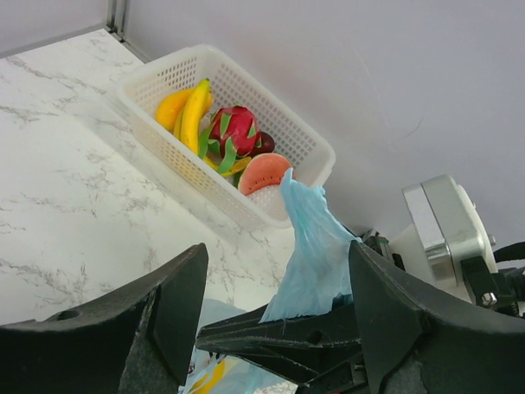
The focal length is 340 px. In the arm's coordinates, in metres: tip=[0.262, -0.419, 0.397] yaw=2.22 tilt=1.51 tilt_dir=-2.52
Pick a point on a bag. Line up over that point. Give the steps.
Bag: pixel (316, 279)
Where the gripper would land: (144, 381)
Error right in the image ≈ 0.031 m
Error up in the image ≈ -0.001 m
Image right, in the arm's axes = (cos(yaw), sin(yaw)) = (cos(2.22), sin(2.22)) = (-0.605, 0.797)
Image up, in the arm's axes = (-sin(yaw), cos(yaw)) = (-0.797, -0.605)
Move = error right · image right + error up · image up = 0.031 · (-0.605, 0.797) + (-0.001) · (-0.797, -0.605) = (-0.018, 0.025) m
Target = tip + move = (0.262, -0.419) + (-0.018, 0.025) = (0.244, -0.394) m
Distance to move = √((-0.018)² + 0.025²) = 0.031 m
Lined up before the move (within 0.02 m)? 0.031 ≥ 0.02, so no
